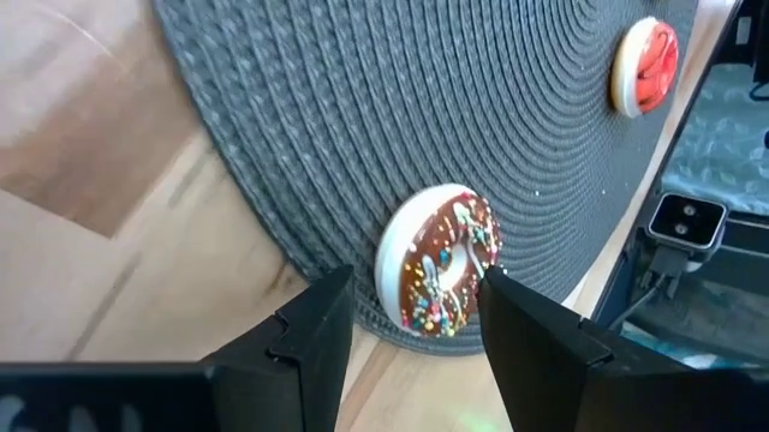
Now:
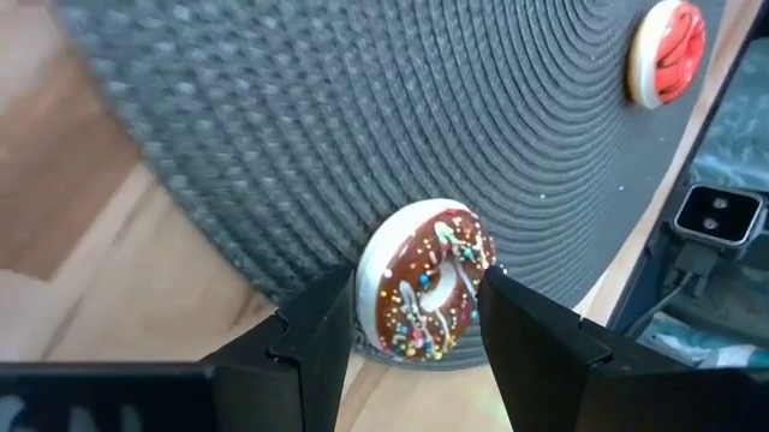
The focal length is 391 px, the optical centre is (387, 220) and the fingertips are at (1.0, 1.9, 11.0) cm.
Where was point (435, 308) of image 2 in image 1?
[448, 287]
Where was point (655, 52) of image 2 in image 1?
[636, 65]
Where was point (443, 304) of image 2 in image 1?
[456, 284]
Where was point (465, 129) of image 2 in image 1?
[474, 123]
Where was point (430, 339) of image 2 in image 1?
[446, 314]
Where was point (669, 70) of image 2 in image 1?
[648, 82]
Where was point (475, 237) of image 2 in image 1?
[486, 220]
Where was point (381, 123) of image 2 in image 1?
[404, 112]
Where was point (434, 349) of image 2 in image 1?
[448, 326]
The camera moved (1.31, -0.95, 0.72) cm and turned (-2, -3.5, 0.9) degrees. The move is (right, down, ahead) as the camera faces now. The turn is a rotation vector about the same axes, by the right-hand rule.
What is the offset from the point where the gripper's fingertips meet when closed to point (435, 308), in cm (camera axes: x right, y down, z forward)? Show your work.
Match in image 1: (448, 287)
Lens distortion: small
With the camera's turn undone = (448, 287) rotated by (2, 3.5, -0.9) degrees = (473, 273)
Disparity in x = 473 - 435 = 38 px
Pixels from centre = 473 - 387 = 86 px
Depth = (focal length * move right - pixels from centre * move ahead) / disparity = (391 * 1.31 - 86 * 0.72) / 38 = (512.21 - 61.92) / 38 = 450.29 / 38 = 11.8 cm
Right of the camera = (x - centre x) * depth / focal length = (435 - 387) * 11.8 / 391 = 1.4 cm
Down from the camera = (y - centre y) * depth / focal length = (308 - 220) * 11.8 / 391 = 2.7 cm
From the fingertips = (right, down, depth) - fingertips = (1.4, 2.7, 11.8) - (1.0, 1.9, 11.0) = (0.4, 0.8, 0.8) cm
Would closing now pinch that exact spot? maybe
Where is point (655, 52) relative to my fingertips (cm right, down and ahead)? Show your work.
Match in image 1: (636, 65)
Lens distortion: small
With the camera's turn undone = (636, 65) rotated by (2, 3.5, -0.9) degrees = (672, 38)
Disparity in x = 672 - 655 = 17 px
Pixels from centre = 672 - 387 = 285 px
Depth = (focal length * move right - pixels from centre * move ahead) / disparity = (391 * 1.31 - 285 * 0.72) / 17 = (512.21 - 205.2) / 17 = 307.01 / 17 = 18.1 cm
Right of the camera ≈ 12.6 cm
Down from the camera ≈ -7.9 cm
From the fingertips = (right, down, depth) - fingertips = (12.6, -7.9, 18.1) - (1.0, 1.9, 11.0) = (11.6, -9.8, 7.1) cm
Would closing now pinch that exact spot? no
